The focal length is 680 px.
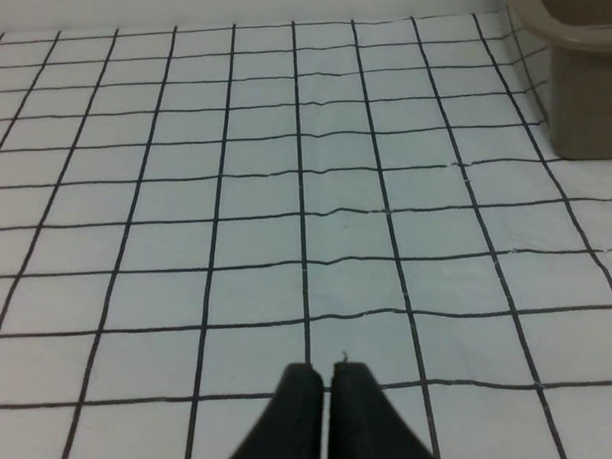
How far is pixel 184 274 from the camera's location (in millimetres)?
337

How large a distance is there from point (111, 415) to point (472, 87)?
323mm

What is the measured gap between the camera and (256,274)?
33.5 centimetres

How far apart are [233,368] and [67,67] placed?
1.051ft

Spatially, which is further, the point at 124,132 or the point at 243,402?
the point at 124,132

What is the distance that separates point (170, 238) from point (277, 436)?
0.918 ft

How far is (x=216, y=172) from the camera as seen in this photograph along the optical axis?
402 mm

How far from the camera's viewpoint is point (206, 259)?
1.133ft

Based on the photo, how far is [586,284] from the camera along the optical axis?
321 mm

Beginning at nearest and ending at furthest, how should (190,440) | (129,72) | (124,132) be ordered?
(190,440), (124,132), (129,72)

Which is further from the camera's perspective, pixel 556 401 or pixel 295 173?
pixel 295 173

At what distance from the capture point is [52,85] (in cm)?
49.0

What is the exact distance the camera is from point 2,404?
0.921ft

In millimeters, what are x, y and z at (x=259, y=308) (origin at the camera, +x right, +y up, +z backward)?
(-22, -37, -317)

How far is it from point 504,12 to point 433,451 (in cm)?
35.5

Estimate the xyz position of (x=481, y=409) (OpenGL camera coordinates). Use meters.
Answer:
(0.071, -0.073, -0.271)

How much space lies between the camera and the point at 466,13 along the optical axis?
553 millimetres

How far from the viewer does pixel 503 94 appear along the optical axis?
45.9cm

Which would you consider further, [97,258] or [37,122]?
[37,122]

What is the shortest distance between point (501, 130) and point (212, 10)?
26.2 cm

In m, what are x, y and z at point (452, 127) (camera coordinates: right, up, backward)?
(0.093, 0.064, -0.429)

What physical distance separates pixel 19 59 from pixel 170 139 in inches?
6.91

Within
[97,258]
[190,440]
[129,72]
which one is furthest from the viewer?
[129,72]
